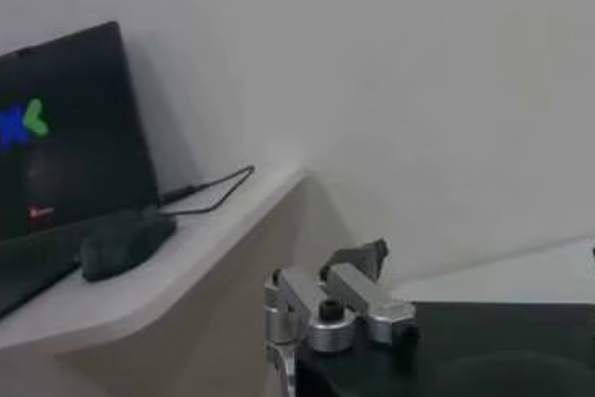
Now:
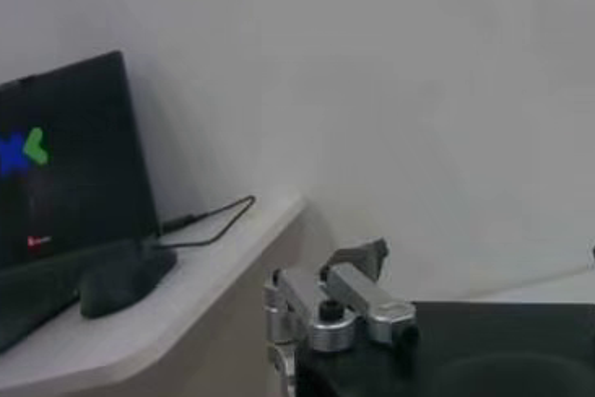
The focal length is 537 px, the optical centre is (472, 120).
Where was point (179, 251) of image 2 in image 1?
[179, 218]
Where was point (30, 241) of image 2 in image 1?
[32, 212]
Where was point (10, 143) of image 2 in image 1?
[9, 116]
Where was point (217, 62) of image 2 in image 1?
[213, 32]
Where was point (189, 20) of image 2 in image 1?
out of view
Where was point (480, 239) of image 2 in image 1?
[479, 208]
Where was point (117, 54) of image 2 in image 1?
[113, 25]
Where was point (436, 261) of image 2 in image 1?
[436, 230]
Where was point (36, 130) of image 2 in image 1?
[35, 102]
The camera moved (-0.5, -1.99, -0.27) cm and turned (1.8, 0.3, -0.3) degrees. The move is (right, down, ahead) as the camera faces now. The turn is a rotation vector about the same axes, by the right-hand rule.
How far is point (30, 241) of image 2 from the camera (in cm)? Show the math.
Match in image 1: (32, 212)
Lens distortion: too large to triangulate
Depth by eye: about 74.3 cm
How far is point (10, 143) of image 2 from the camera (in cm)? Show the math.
Match in image 1: (9, 116)
Lens distortion: too large to triangulate
Depth by eye: about 73.9 cm
